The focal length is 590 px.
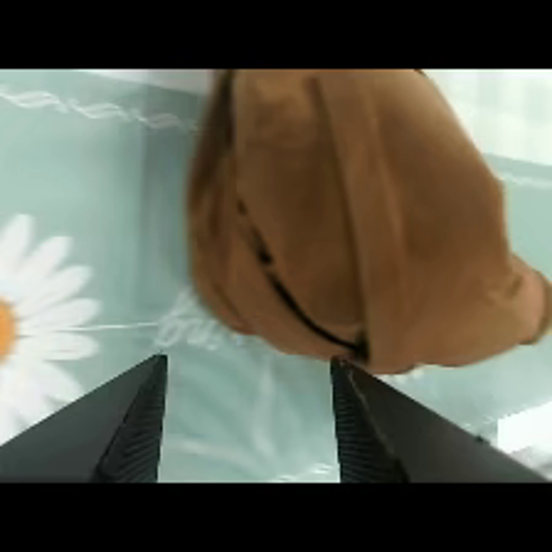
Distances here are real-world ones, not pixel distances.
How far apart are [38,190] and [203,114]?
108 millimetres

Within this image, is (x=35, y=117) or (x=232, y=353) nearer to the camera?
(x=35, y=117)

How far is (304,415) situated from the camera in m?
0.400

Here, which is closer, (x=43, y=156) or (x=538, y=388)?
(x=43, y=156)

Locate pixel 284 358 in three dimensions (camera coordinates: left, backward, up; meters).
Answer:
(-0.018, -0.388, -0.048)

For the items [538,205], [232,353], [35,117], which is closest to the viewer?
[35,117]

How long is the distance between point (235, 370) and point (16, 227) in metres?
0.153

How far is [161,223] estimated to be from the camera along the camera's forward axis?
13.07 inches

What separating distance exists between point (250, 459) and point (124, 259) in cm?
15.1

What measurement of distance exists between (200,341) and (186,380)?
0.080ft

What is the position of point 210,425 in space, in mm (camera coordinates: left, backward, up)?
(28, -355, -84)

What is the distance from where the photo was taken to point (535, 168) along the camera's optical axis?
568mm

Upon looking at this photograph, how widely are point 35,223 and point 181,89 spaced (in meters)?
0.114

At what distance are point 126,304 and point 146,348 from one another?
28 millimetres

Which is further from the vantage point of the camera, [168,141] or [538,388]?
[538,388]

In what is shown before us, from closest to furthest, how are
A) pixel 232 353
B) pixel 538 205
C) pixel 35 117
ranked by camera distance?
pixel 35 117, pixel 232 353, pixel 538 205

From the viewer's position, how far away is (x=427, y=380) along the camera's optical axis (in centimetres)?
48.3

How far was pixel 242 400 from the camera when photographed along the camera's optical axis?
1.211 ft

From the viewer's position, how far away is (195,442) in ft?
1.144

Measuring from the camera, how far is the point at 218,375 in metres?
0.357

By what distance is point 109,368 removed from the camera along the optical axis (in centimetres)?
31.5

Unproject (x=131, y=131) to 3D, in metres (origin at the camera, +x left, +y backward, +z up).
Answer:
(0.068, -0.321, 0.083)

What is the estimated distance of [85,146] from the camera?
305 millimetres
